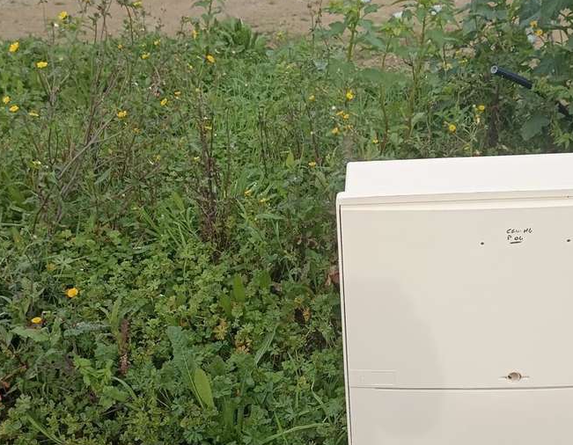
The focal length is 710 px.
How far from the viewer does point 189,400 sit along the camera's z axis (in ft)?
8.41

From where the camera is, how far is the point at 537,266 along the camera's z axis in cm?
172

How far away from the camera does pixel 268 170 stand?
381cm

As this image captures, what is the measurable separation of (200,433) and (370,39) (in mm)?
2277

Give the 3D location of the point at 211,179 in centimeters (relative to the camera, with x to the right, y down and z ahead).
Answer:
(-35, -20, 339)

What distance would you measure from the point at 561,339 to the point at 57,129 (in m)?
2.77

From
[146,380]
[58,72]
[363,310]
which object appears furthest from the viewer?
[58,72]

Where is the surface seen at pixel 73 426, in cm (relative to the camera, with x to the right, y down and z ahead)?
(-78, 75, 258)

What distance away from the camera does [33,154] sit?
3766 mm

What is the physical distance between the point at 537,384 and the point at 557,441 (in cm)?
22

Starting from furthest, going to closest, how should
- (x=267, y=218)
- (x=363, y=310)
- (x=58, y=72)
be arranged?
(x=58, y=72)
(x=267, y=218)
(x=363, y=310)

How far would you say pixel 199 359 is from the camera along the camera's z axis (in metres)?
2.66

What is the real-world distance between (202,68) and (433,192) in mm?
3631

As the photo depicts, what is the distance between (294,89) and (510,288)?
2.52m

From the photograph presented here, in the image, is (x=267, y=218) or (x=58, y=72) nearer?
(x=267, y=218)

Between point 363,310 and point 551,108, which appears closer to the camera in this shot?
point 363,310

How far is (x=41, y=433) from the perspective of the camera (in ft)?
8.71

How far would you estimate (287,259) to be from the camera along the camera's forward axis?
3.08 m

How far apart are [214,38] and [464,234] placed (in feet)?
14.6

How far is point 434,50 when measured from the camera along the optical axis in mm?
4018

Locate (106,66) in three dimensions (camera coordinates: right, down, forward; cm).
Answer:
(-125, -109, 502)

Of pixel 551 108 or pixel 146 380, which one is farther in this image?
pixel 551 108

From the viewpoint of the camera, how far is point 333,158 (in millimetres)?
3339
